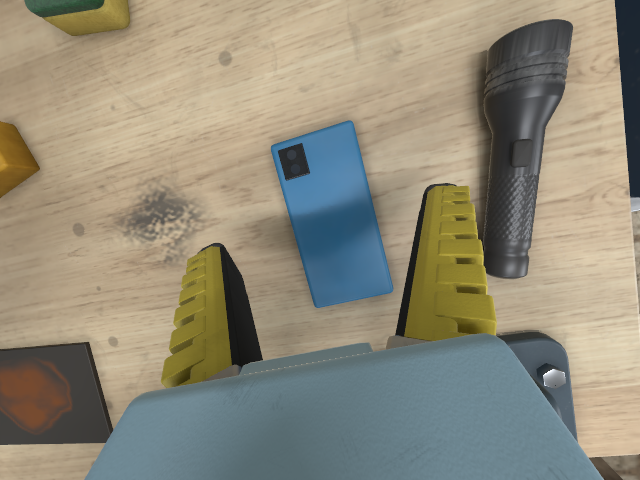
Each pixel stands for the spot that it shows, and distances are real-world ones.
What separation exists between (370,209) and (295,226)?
66 millimetres

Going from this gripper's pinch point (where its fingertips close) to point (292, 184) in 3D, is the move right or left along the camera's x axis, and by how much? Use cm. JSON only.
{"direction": "left", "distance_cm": 2.6}

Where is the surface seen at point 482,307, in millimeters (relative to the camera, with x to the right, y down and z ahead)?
(39, 16, 61)

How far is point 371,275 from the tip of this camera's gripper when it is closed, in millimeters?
95

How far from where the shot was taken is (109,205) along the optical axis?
0.251m

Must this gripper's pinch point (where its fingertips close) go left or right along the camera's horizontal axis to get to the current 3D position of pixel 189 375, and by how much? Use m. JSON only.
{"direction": "left", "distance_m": 0.040}

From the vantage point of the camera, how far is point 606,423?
221 millimetres

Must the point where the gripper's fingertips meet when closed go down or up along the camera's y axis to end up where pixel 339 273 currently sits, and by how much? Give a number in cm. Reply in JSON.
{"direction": "down", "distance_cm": 3.1}

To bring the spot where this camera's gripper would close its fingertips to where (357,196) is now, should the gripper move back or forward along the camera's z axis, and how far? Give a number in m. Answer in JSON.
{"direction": "forward", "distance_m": 0.071}

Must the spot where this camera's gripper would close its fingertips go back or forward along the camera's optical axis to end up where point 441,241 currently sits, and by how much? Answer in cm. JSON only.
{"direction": "back", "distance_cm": 5.5}

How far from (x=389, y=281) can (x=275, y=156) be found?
144 mm

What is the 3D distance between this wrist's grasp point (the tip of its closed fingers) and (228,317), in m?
0.068

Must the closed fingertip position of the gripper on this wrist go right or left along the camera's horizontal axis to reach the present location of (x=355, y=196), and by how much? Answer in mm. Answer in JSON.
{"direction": "right", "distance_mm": 27}

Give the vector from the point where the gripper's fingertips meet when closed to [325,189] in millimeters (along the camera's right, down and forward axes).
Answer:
(3, -41, 73)

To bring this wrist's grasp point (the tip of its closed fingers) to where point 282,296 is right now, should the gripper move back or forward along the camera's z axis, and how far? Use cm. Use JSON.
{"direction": "forward", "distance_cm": 10.1}

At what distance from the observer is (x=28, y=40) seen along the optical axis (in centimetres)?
23.7

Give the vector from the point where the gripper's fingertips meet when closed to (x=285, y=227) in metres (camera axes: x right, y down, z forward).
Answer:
(-0.034, -0.010, 0.091)

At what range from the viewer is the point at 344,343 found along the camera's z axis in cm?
24.0

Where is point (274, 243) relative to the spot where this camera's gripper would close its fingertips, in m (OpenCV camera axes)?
(-0.044, 0.005, 0.095)

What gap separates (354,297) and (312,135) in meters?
0.142
